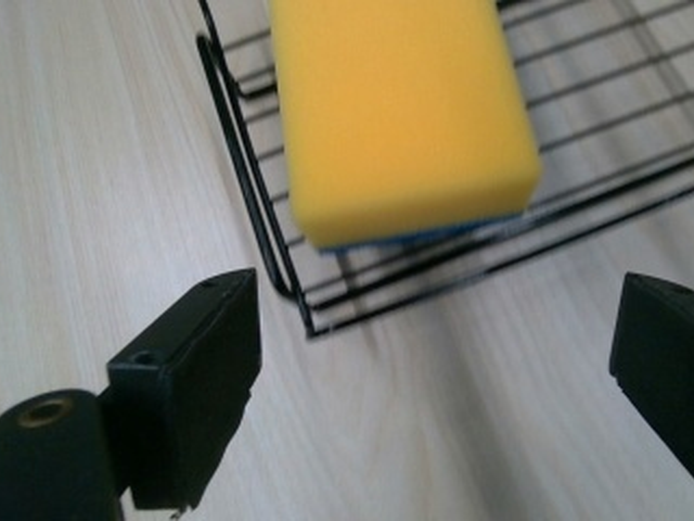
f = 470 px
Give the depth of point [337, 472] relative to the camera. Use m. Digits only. 0.172
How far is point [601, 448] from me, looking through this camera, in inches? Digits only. 6.2
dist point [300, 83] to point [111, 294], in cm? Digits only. 12.7
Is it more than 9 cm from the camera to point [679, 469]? yep
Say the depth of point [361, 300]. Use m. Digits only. 0.188
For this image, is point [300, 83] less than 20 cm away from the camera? yep
